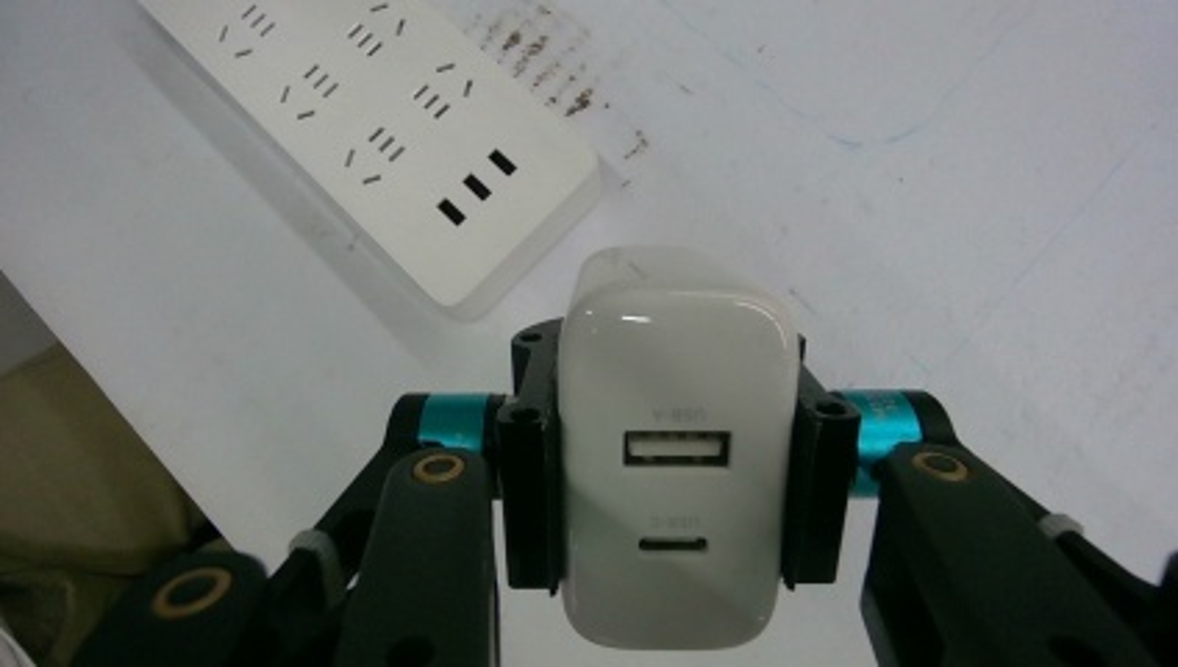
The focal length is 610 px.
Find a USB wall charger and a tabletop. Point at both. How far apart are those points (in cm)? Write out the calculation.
USB wall charger: at (679, 459), depth ≈ 8.1 cm
Tabletop: at (973, 209), depth ≈ 25.0 cm
Gap in the image plane ≈ 16.4 cm
Depth gap = 25.0 - 8.1 = 16.9 cm
Distance = sqrt(gap in the image plane^2 + depth gap^2) = sqrt(16.4^2 + 16.9^2) = 23.5 cm
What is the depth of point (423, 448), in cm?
7.5
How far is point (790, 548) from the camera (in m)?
0.085
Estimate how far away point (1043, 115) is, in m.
0.255
